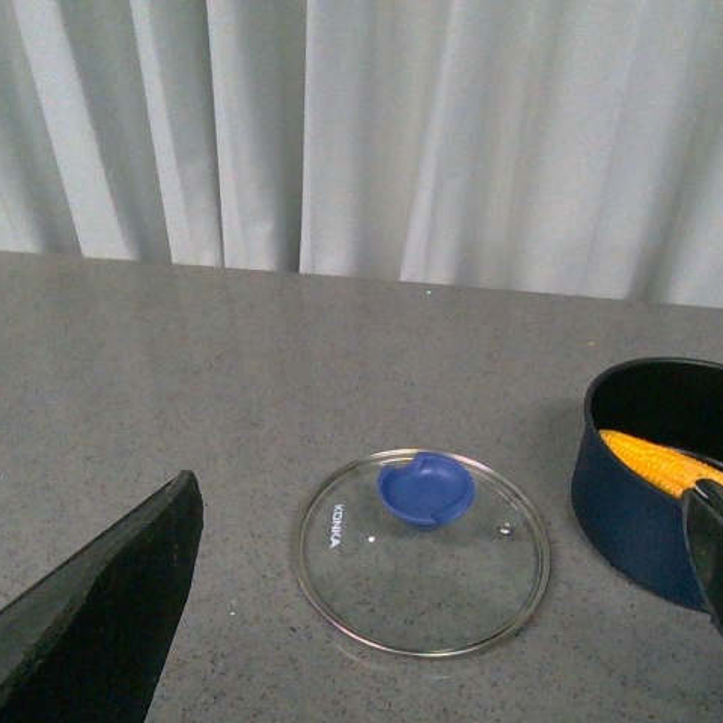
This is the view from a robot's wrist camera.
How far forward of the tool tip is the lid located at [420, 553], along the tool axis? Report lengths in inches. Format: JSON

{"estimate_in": 8.0}

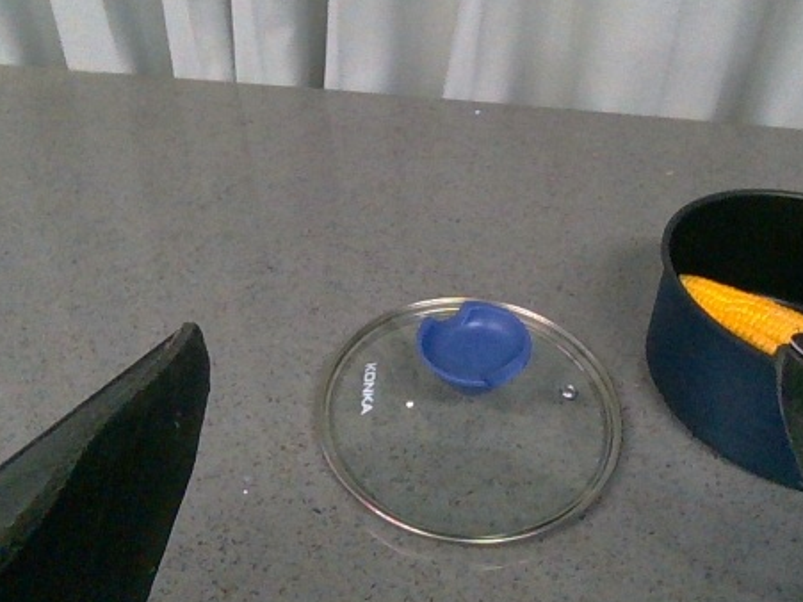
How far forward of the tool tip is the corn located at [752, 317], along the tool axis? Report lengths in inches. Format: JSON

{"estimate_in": 8.7}

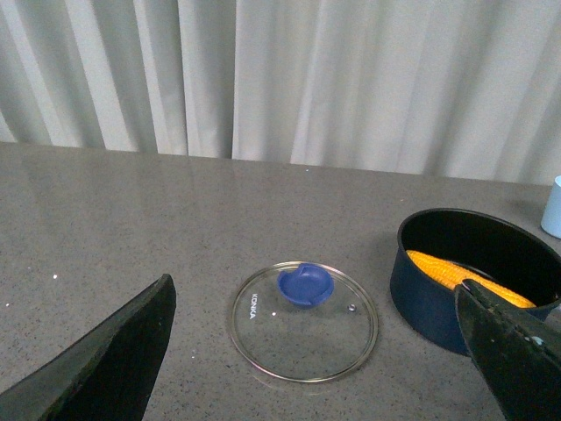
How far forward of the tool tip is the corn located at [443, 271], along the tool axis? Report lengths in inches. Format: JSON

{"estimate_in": 8.8}

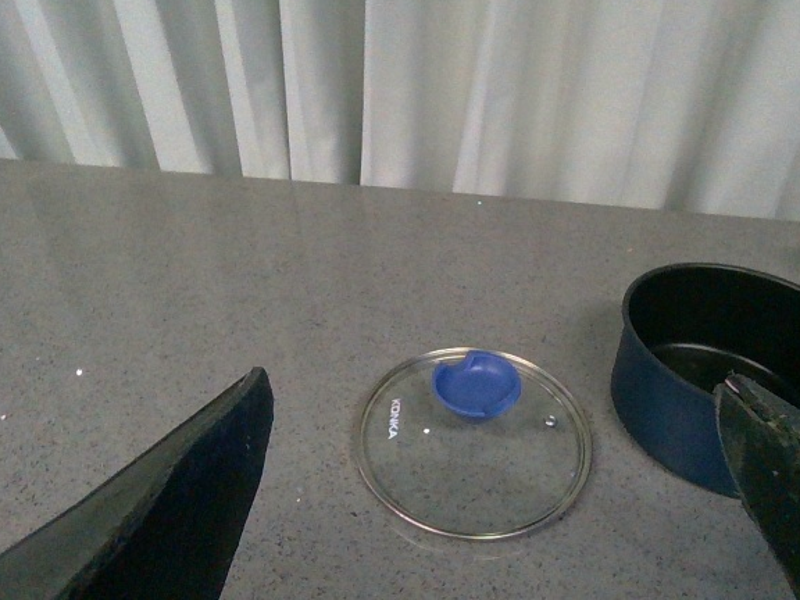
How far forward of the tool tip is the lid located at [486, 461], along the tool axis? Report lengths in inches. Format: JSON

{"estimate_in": 7.4}

